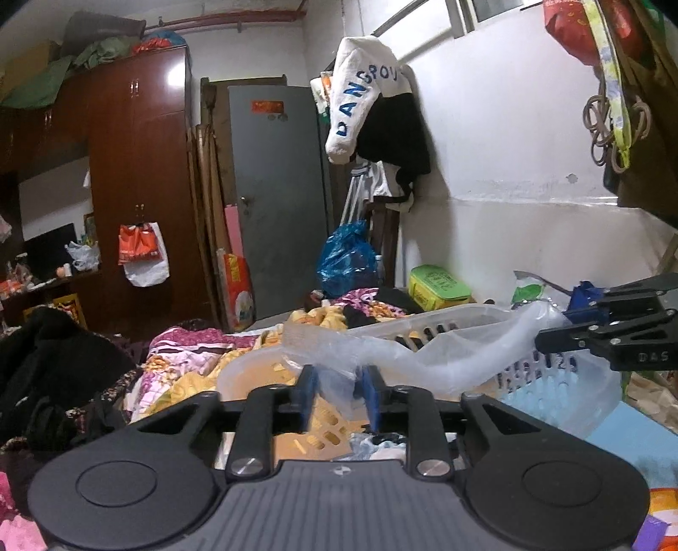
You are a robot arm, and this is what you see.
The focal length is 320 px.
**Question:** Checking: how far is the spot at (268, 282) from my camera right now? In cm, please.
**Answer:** approximately 260.4 cm

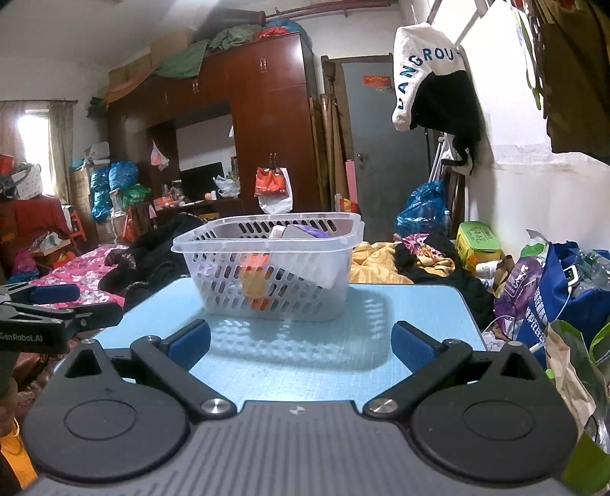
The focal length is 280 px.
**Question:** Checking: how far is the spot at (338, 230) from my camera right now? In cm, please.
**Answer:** approximately 51.0 cm

